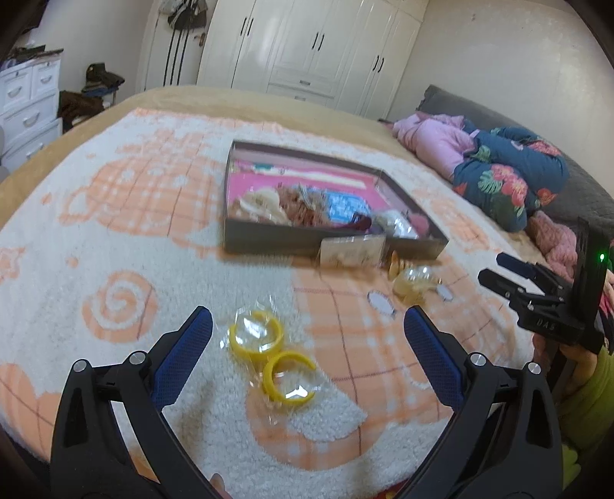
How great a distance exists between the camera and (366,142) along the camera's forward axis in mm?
834

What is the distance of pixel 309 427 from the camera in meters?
0.118

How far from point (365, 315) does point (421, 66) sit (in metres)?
3.109

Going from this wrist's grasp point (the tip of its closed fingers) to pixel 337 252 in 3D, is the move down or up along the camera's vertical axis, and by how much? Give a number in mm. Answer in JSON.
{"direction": "up", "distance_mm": 27}

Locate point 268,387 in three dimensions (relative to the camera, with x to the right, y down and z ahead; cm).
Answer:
(-2.3, 8.5, 12.2)

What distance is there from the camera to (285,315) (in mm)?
178

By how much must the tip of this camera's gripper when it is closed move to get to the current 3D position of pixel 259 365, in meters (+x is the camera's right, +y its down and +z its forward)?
(-0.030, 0.044, 0.007)

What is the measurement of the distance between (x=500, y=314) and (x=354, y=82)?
292.3cm

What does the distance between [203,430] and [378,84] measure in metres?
3.242

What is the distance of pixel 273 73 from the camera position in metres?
2.077

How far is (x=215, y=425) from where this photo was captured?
10.2cm

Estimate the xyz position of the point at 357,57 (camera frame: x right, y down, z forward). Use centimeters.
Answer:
(59.7, -220.0, 208.4)

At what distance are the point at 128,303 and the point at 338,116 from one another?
1.425 metres

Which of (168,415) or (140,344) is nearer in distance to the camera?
(168,415)

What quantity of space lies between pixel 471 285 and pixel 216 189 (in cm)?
39.1

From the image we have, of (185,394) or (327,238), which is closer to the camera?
(185,394)

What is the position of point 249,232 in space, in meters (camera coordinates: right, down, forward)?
(-0.051, -0.011, 0.208)

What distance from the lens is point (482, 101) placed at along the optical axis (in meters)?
1.374

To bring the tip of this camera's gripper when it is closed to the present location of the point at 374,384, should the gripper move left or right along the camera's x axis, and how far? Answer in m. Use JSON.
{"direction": "right", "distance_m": 0.051}

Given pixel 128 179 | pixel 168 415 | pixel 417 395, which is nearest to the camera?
pixel 168 415

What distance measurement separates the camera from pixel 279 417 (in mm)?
118

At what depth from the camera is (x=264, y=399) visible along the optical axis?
124 millimetres

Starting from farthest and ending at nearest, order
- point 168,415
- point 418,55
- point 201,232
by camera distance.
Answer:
point 418,55
point 201,232
point 168,415

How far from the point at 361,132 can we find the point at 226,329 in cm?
111.1

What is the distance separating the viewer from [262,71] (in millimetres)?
2037

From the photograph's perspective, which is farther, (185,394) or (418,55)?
(418,55)

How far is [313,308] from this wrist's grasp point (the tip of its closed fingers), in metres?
0.064
